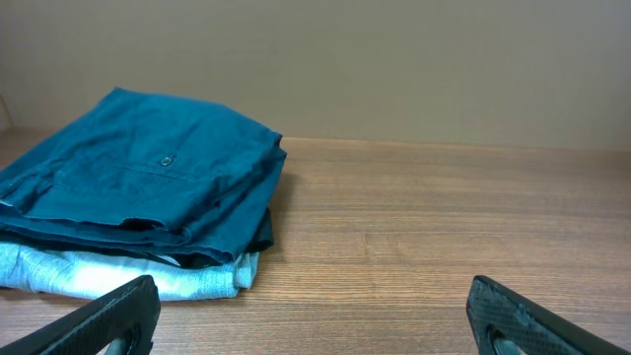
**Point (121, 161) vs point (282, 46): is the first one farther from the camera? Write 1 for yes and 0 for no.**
0

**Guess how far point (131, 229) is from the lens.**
Seen from the camera, point (131, 229) lies at a depth of 275 mm.

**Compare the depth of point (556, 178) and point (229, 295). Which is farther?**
As for point (556, 178) and point (229, 295), the farther away is point (556, 178).

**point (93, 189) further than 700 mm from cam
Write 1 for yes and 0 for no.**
0

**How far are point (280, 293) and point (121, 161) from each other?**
The distance from point (280, 293) to point (121, 161) is 237 mm.

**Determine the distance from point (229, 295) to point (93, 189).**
The distance from point (229, 295) to point (93, 189) is 173 mm.

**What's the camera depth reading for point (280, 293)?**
The scene depth at point (280, 293) is 302 mm.

